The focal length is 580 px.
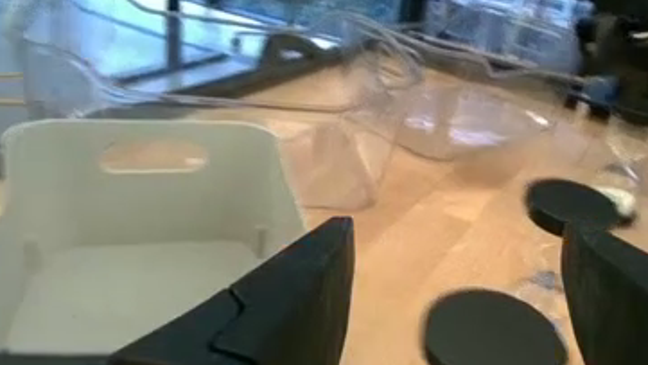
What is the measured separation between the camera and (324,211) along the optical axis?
0.437m

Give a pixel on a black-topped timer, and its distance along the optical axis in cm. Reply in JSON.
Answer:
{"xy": [492, 346], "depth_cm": 18.1}

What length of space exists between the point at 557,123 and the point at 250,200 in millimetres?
453

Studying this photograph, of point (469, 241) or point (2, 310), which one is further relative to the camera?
point (469, 241)

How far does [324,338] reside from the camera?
8.6 centimetres

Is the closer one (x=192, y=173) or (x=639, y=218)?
(x=192, y=173)

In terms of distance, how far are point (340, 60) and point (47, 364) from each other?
734 mm

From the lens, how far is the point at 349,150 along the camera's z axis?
0.534 metres

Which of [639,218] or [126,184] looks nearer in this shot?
[126,184]

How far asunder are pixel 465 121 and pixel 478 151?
67mm

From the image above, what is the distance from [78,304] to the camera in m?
0.326

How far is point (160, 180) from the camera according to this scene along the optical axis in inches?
13.51

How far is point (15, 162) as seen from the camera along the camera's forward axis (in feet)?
1.023

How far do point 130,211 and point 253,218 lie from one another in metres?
0.068

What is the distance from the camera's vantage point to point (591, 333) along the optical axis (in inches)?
3.45

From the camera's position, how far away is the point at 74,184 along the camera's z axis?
33.0 cm

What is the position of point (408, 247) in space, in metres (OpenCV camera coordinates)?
(0.060, 0.044, 0.403)

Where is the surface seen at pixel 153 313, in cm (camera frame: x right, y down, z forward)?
(-8.8, 6.8, 32.4)
